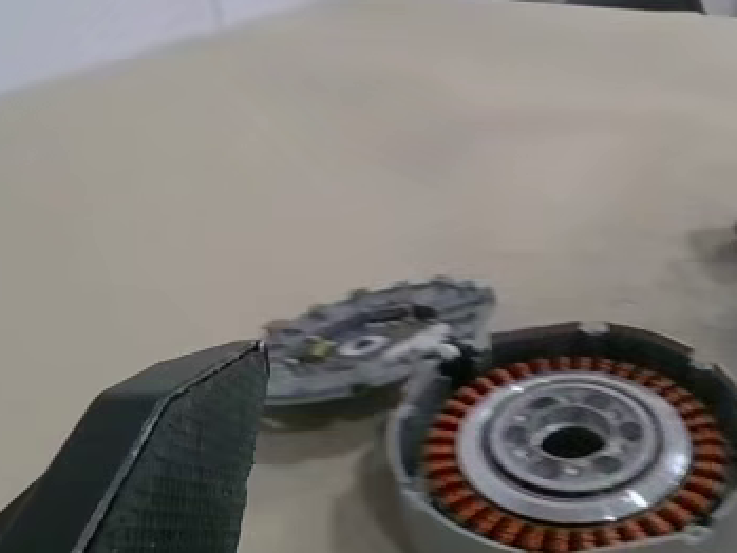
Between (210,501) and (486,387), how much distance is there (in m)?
0.14

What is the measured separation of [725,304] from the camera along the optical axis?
281 mm

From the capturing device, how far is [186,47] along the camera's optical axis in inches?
29.49

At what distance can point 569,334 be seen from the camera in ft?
0.75

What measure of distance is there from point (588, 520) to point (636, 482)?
1.7 cm

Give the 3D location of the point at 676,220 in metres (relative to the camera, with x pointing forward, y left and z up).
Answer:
(0.344, -0.132, 0.024)

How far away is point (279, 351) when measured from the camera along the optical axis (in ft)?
0.89

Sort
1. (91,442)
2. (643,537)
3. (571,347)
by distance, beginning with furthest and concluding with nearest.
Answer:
(571,347) > (643,537) > (91,442)

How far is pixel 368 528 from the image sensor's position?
0.22 m

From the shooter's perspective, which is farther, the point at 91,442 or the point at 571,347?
the point at 571,347

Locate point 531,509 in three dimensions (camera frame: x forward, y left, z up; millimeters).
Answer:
(177, -35, -51)

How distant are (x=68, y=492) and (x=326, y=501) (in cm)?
17.1

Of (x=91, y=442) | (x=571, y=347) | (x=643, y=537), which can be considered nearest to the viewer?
(x=91, y=442)

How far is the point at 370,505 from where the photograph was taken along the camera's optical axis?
22.8 cm

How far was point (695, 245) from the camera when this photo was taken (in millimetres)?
323

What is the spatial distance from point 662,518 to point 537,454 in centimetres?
3.3

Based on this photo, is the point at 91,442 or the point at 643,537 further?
the point at 643,537

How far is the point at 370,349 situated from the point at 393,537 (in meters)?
0.06

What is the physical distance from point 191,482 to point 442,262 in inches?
10.50

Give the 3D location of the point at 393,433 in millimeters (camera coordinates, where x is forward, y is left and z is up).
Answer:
(206, -6, -39)

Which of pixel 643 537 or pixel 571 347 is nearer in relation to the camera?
pixel 643 537

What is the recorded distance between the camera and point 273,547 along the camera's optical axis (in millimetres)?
219

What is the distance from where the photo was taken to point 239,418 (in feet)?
0.31
